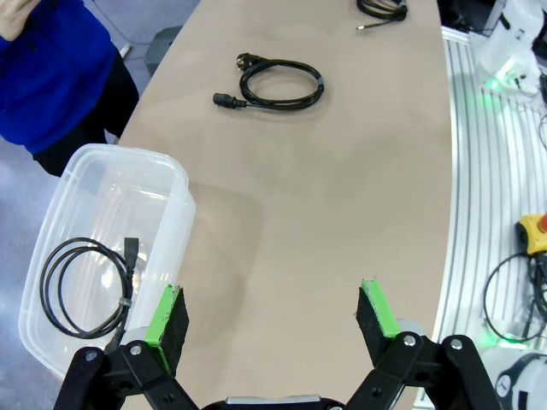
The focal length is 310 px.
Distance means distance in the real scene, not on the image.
[INFO] Distance (pixel <480, 148>, pixel <309, 72>): 44.4 cm
[INFO] Distance (pixel <464, 167>, pixel <495, 161>): 9.7 cm
[INFO] Distance (pixel <208, 199>, pixel <411, 40>): 53.0 cm
[INFO] sensor-to-pixel <464, 167> distance: 59.7 cm
